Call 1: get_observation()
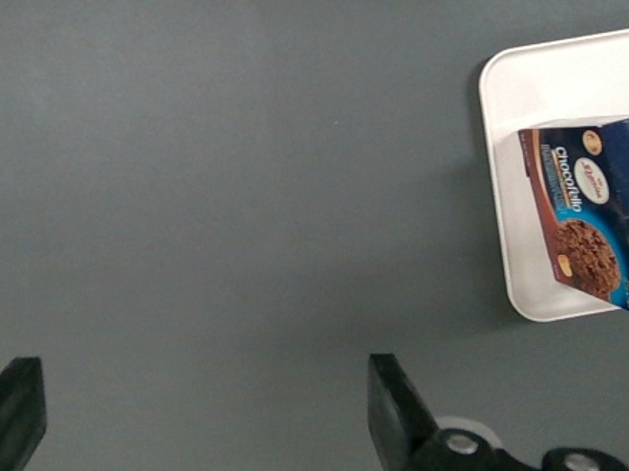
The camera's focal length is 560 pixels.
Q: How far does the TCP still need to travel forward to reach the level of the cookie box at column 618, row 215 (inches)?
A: roughly 7.3 in
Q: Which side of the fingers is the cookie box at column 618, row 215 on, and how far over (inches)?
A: 9.8 in to the right
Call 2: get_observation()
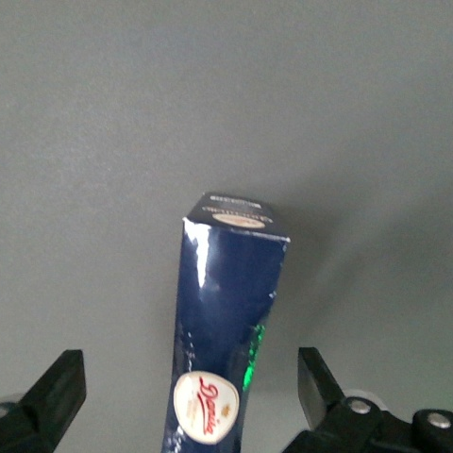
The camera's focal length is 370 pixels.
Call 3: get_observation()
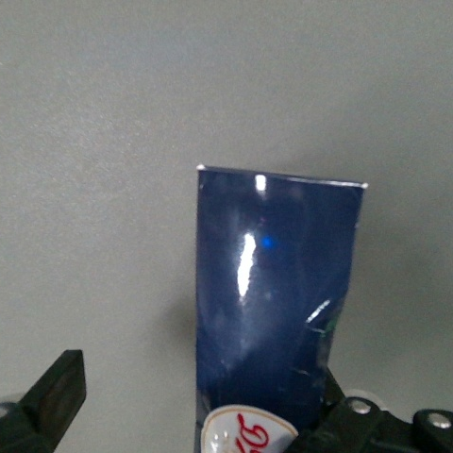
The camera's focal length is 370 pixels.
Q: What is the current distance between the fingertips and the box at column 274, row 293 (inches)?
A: roughly 3.0 in
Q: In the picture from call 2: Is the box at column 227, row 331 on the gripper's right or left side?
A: right
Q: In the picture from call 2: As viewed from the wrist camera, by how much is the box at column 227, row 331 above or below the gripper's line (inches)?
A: 0.8 in up
